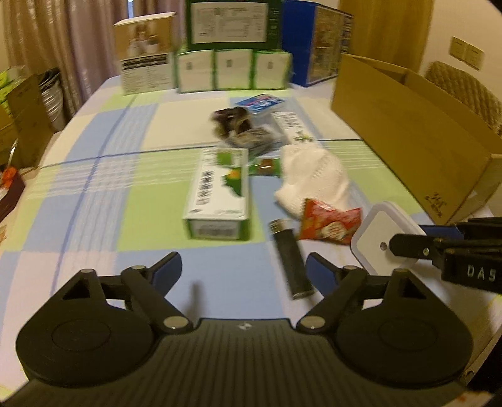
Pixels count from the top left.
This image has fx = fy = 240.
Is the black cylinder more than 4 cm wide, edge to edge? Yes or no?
no
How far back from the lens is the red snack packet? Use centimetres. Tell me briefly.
21.9 cm or so.
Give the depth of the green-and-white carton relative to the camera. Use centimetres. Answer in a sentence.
It's roughly 22.8 cm from the lens.
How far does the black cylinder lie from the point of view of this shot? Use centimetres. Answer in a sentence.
The camera is 20.5 cm from the black cylinder.
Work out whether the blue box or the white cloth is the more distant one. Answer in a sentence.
The blue box is farther.
